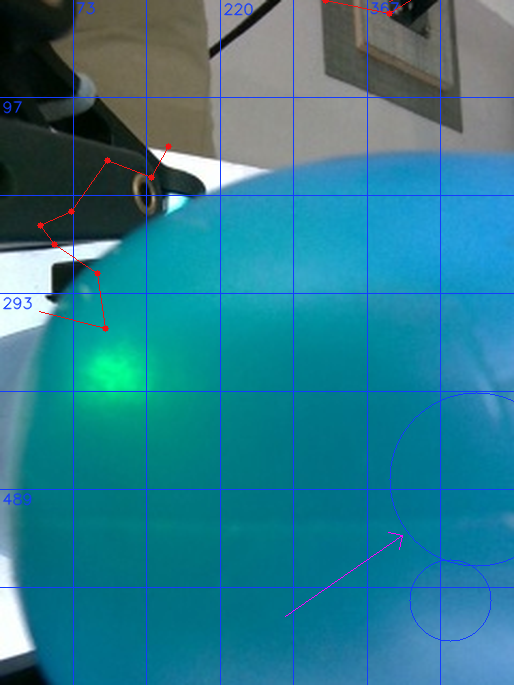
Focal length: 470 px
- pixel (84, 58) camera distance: 13.8 in
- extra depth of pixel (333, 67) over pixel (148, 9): 35.2 in
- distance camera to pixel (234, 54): 43.1 in
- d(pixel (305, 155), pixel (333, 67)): 11.1 in
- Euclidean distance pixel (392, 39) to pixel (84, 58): 51.2 in
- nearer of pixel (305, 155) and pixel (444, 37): pixel (305, 155)
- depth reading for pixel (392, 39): 53.6 in
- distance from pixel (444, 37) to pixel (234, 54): 31.9 in
